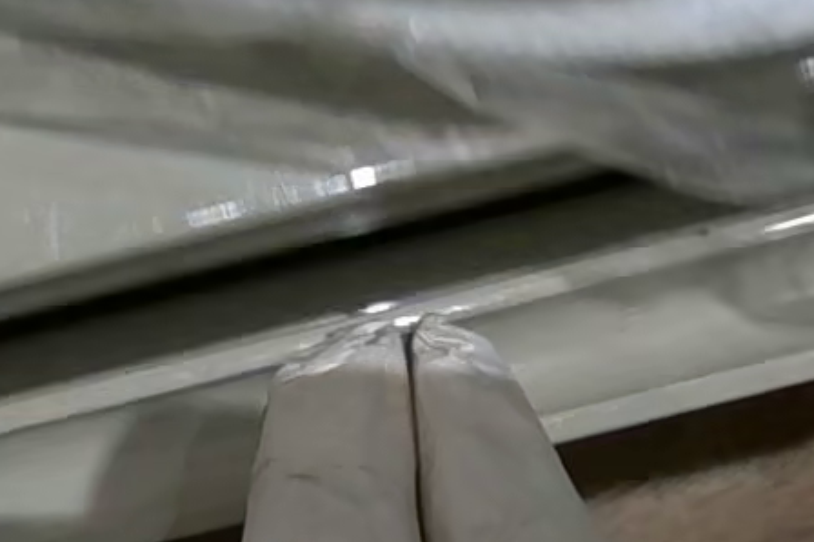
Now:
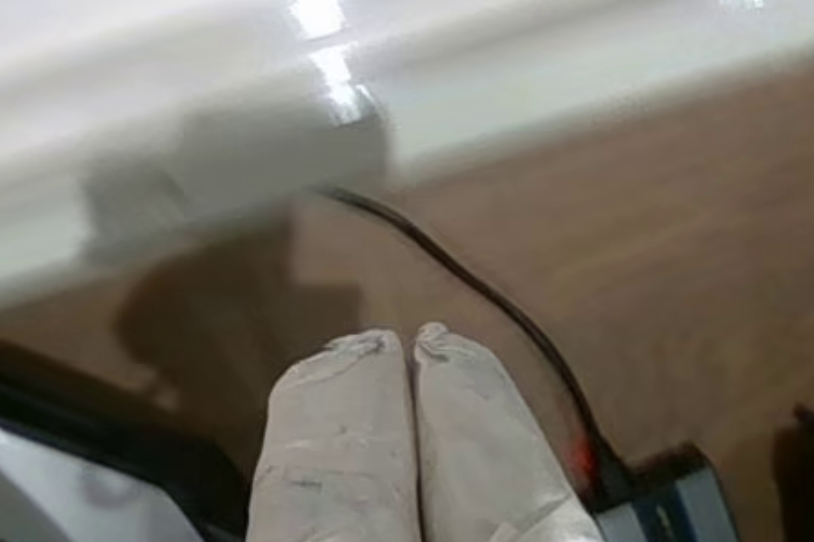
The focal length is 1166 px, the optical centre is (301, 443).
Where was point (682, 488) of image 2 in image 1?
out of view
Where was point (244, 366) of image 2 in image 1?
out of view
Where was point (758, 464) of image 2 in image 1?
out of view
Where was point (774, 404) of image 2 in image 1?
out of view
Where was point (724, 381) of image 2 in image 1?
out of view
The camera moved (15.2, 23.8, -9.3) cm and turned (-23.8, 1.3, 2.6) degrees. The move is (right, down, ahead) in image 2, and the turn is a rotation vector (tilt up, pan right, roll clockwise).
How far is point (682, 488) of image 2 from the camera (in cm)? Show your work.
Match in image 1: out of view, so can't triangulate
Depth by eye ~ 90.2 cm
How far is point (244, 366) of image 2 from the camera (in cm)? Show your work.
Match in image 1: out of view, so can't triangulate
Depth by eye ~ 88.8 cm
